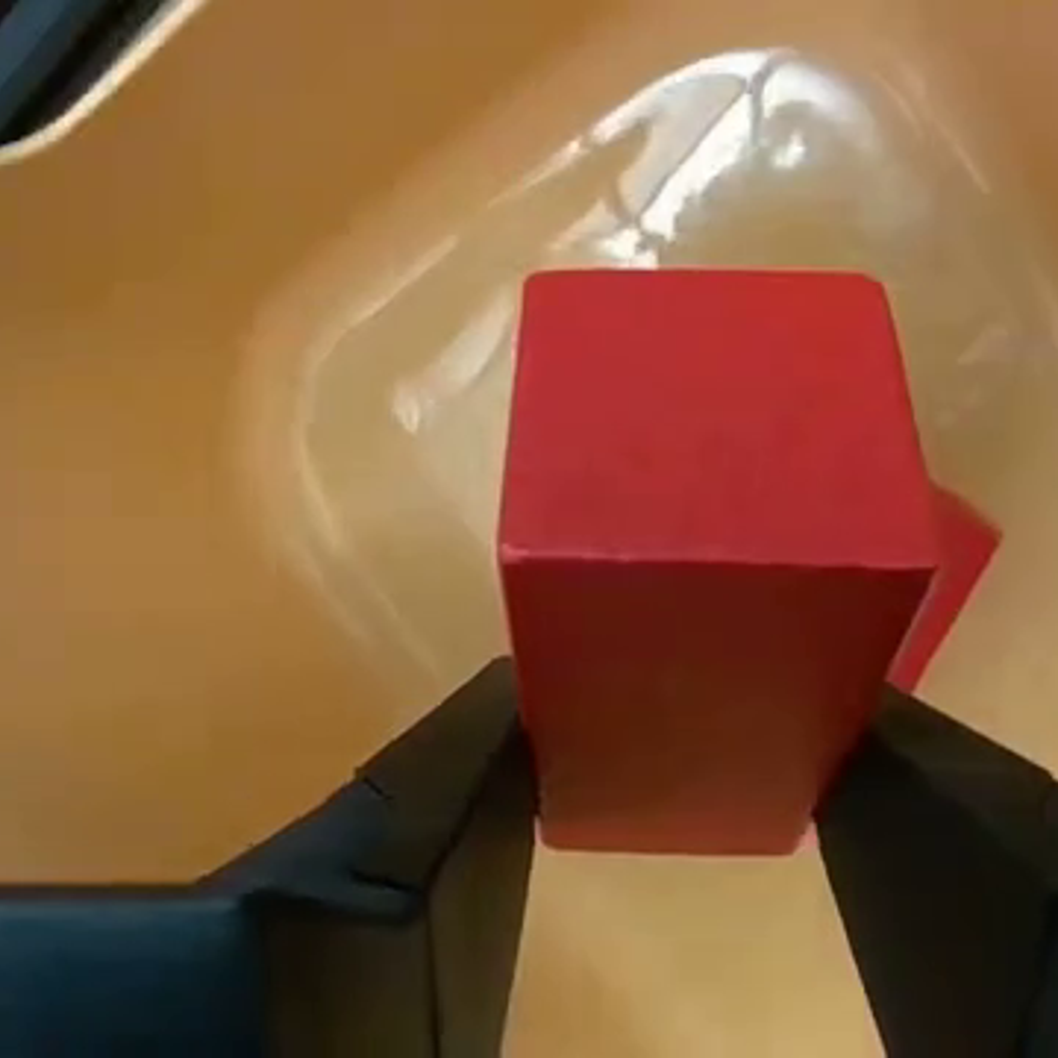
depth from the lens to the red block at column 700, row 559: 65 millimeters.
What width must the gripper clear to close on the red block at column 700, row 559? 30 millimeters.
